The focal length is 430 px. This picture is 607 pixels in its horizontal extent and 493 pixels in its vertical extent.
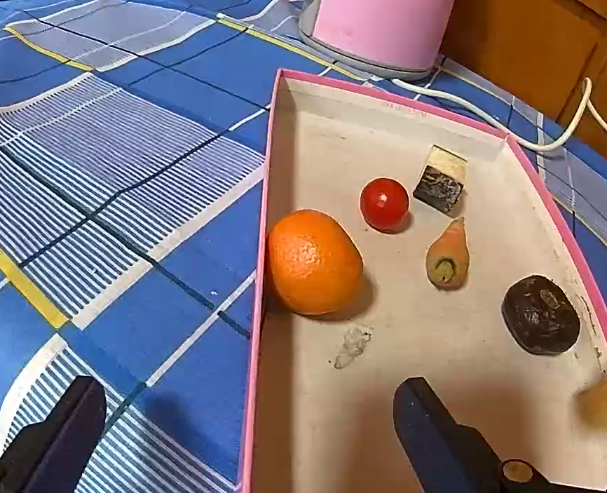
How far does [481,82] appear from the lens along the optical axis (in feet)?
1.497

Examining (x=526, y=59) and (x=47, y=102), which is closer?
(x=47, y=102)

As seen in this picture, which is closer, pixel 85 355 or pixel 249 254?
pixel 85 355

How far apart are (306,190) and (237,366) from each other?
0.113 m

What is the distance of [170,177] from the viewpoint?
21.9 cm

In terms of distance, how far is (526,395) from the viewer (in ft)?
0.581

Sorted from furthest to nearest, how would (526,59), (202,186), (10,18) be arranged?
1. (526,59)
2. (10,18)
3. (202,186)

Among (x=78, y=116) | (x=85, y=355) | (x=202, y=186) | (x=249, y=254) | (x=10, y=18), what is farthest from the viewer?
(x=10, y=18)

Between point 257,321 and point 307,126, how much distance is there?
0.181m

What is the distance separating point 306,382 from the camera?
156 millimetres

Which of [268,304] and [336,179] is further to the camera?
[336,179]

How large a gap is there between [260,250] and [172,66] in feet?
0.758

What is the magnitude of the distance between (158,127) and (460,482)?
0.246 metres

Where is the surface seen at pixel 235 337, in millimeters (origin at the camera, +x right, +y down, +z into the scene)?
(-26, 35, 161)

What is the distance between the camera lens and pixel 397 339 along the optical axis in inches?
7.11

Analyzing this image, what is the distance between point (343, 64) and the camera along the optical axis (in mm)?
371

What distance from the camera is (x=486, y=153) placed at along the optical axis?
12.03 inches

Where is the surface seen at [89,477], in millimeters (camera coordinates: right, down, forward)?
(-69, 77, 115)

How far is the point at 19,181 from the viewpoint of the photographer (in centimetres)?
18.8

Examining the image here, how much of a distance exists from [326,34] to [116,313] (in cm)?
32.0

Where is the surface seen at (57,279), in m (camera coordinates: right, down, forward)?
(-0.101, 0.013, 0.157)

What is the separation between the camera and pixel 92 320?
0.150 m

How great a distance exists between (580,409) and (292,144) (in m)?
0.225
